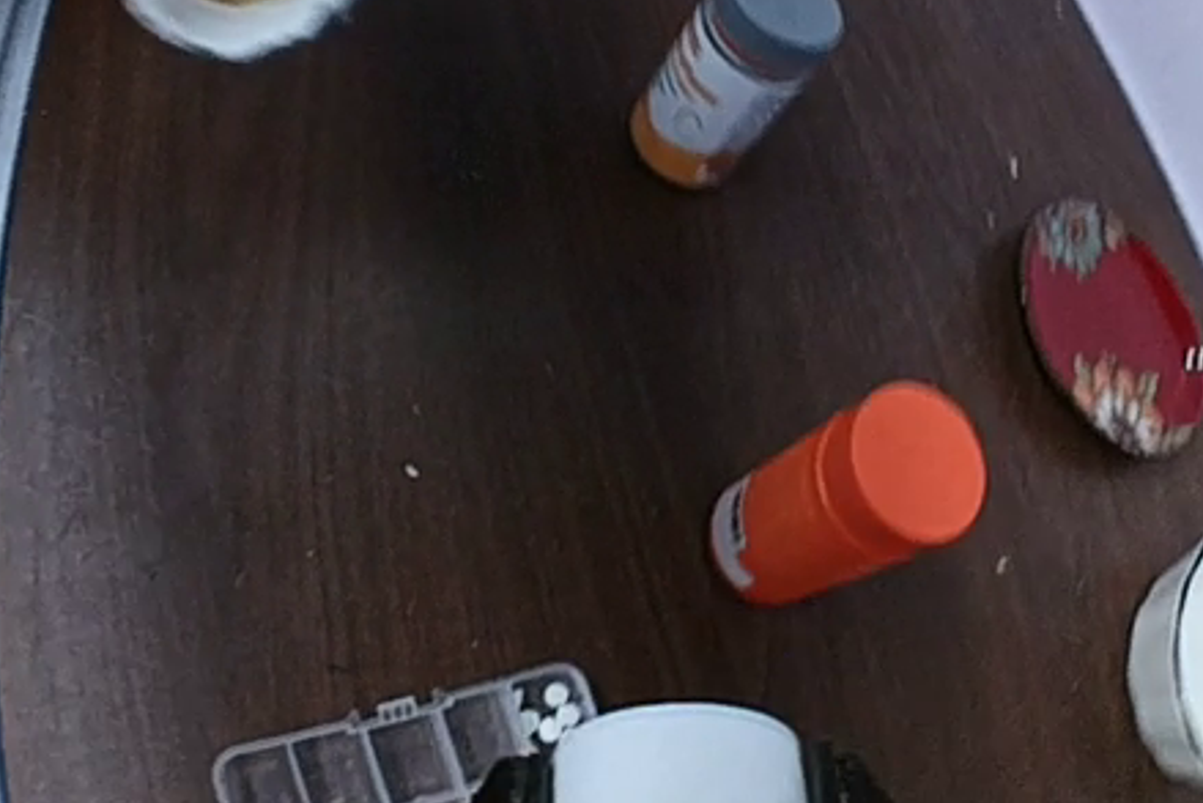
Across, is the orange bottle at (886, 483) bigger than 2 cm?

yes

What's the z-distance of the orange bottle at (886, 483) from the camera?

26.8 cm, roughly.

